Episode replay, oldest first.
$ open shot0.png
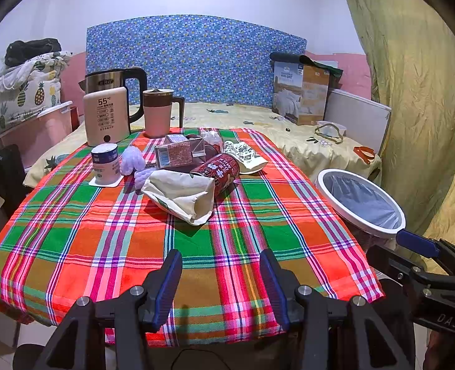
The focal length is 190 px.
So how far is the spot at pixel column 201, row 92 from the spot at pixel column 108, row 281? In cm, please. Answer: ~159.2 centimeters
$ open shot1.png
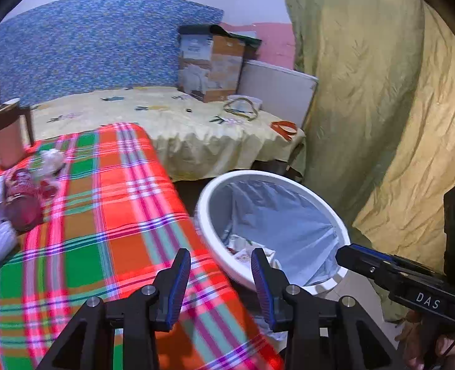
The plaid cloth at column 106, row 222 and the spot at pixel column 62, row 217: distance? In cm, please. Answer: ~6.8 centimeters
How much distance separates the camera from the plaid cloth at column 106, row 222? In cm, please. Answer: ~18.6 centimeters
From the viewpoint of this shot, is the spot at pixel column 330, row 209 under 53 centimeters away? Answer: yes
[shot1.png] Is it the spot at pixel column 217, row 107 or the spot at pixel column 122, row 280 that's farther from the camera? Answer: the spot at pixel column 217, row 107
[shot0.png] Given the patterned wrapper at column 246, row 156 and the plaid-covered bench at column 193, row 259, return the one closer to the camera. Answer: the plaid-covered bench
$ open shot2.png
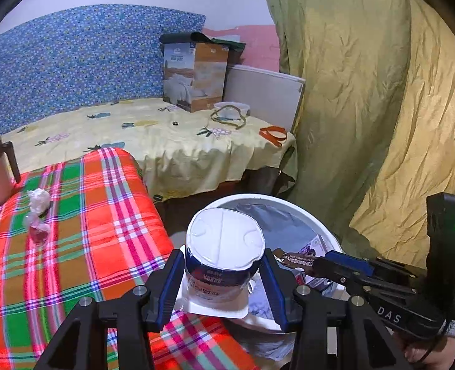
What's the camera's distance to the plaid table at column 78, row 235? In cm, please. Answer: ~19.8 centimeters
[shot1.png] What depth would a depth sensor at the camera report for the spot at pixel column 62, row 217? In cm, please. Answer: ~16.9 centimeters
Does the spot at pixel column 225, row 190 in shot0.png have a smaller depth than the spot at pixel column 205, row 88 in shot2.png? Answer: yes
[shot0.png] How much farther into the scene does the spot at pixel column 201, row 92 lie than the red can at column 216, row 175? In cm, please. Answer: ~121.6 centimeters
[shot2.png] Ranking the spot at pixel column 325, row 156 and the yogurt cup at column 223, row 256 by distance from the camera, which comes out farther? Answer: the spot at pixel column 325, row 156
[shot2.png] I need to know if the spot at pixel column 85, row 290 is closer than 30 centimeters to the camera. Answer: yes
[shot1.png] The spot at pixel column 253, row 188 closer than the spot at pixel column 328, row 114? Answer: yes
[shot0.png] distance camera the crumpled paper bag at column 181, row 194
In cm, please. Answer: ~23.4 centimeters
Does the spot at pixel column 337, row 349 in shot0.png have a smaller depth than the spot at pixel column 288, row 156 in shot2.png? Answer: yes
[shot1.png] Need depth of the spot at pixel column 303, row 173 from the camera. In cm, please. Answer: ~108.4 centimeters
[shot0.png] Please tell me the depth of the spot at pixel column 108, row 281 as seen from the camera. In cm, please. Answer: ~14.4 centimeters
